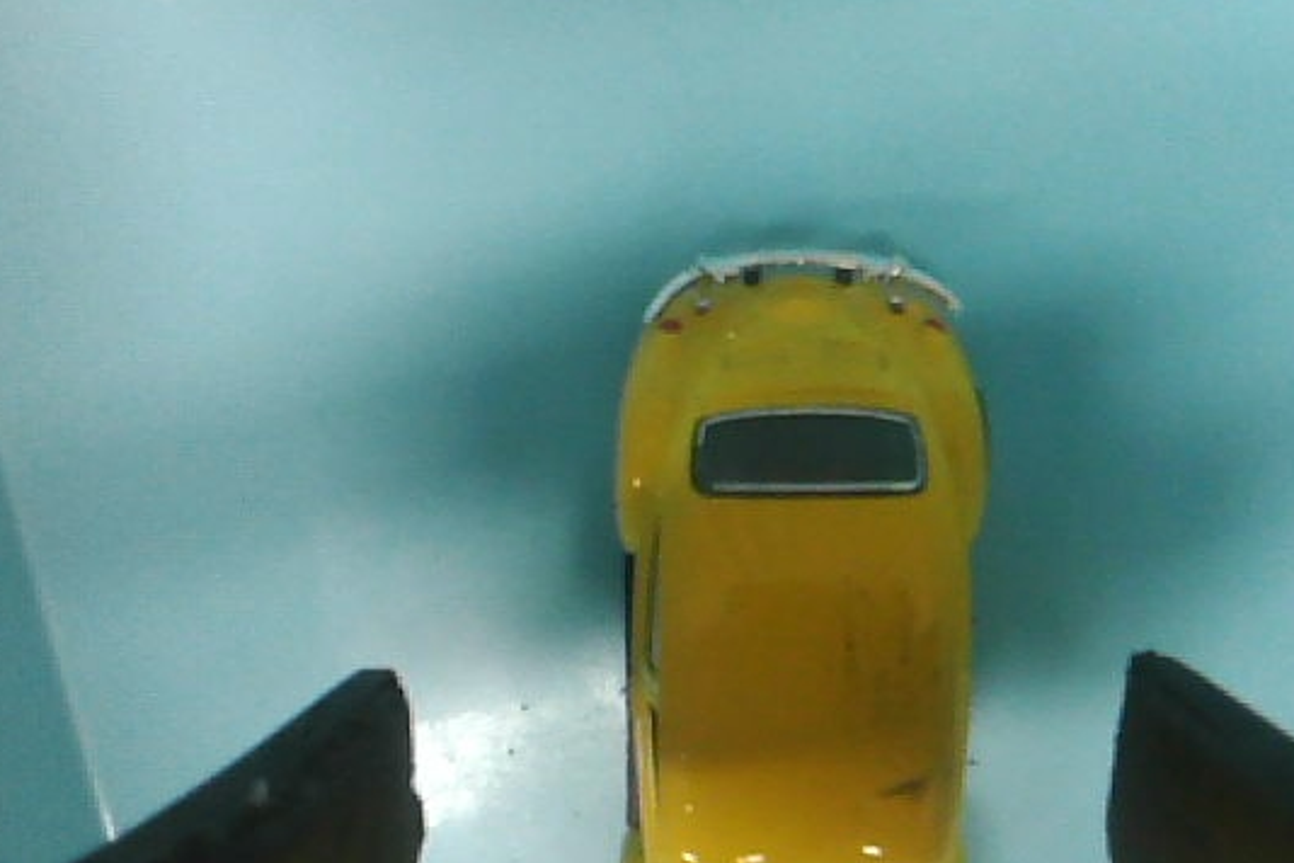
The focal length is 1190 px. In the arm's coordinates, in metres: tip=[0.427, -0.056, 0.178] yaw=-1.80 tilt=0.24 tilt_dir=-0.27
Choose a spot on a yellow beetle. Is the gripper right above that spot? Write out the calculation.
Yellow beetle: pixel (796, 689)
Where the gripper would land: (753, 783)
Gap right in the picture: about 0.004 m
Gap up in the picture: about 0.009 m
Picture right, in the arm's axes = (cos(yaw), sin(yaw)) = (cos(-1.80), sin(-1.80)) = (-0.227, -0.974)
Picture up, in the arm's axes = (-sin(yaw), cos(yaw)) = (0.974, -0.227)
Move = gap right * picture right + gap up * picture up = 0.004 * (-0.227, -0.974) + 0.009 * (0.974, -0.227) = (0.008, -0.006) m
New position = tip + move = (0.427, -0.056) + (0.008, -0.006) = (0.435, -0.062) m
Length of the move = sqrt(0.008^2 + (-0.006)^2) = 0.010 m
Lined up (within 0.02 m)? 0.010 < 0.02, so yes
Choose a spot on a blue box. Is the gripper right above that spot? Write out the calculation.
Blue box: pixel (347, 229)
Where the gripper would land: (753, 783)
Gap right in the picture: about -0.053 m
Gap up in the picture: about 0.056 m
Picture right, in the arm's axes = (cos(yaw), sin(yaw)) = (cos(-1.80), sin(-1.80)) = (-0.227, -0.974)
Picture up, in the arm's axes = (-sin(yaw), cos(yaw)) = (0.974, -0.227)
Move = gap right * picture right + gap up * picture up = -0.053 * (-0.227, -0.974) + 0.056 * (0.974, -0.227) = (0.067, 0.039) m
New position = tip + move = (0.427, -0.056) + (0.067, 0.039) = (0.494, -0.017) m
Length of the move = sqrt(0.067^2 + 0.039^2) = 0.078 m
Lined up (within 0.02 m)? 0.078 >= 0.02, so no
